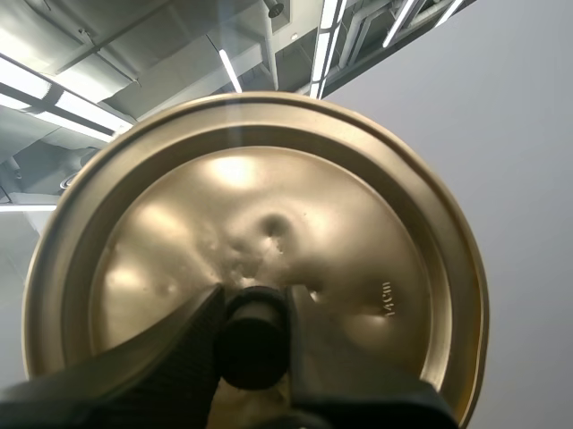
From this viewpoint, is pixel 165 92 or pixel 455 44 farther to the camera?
pixel 165 92

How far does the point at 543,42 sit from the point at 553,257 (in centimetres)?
29.6

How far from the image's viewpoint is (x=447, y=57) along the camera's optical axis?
1.631 ft

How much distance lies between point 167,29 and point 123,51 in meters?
0.31

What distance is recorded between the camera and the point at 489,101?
476 mm

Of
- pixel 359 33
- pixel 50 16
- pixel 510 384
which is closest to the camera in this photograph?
pixel 510 384

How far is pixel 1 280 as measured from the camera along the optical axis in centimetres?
181.9

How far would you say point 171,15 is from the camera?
207.4cm

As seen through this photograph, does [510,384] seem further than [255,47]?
No

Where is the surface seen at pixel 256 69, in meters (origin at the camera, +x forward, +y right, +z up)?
(2.953, -0.308, 1.222)

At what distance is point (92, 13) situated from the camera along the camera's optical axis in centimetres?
186.7

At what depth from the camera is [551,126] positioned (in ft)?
1.49

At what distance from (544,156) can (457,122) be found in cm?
11.6

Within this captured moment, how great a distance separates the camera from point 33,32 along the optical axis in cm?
182.0

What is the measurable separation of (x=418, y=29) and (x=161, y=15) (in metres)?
2.10

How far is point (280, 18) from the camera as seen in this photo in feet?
8.26

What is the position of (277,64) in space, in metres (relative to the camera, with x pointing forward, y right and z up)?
(3.182, -0.143, 1.358)
